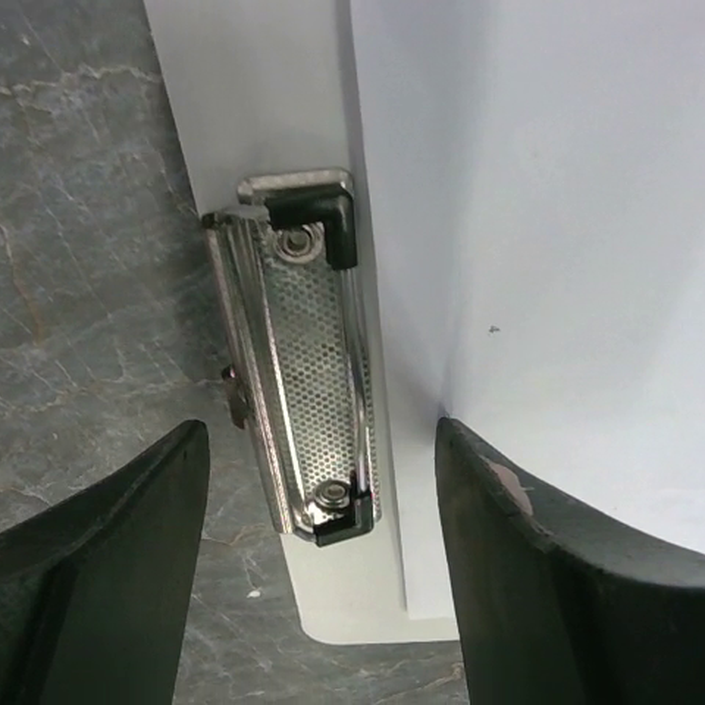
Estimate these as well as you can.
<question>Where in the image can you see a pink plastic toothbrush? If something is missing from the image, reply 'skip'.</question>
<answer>skip</answer>
<question>For the next grasp on the white clipboard at x=243, y=88, shift left or shift right? Reply in plain English. If something is missing from the image, reply 'skip'.</question>
<answer>It's left for the white clipboard at x=243, y=88.</answer>
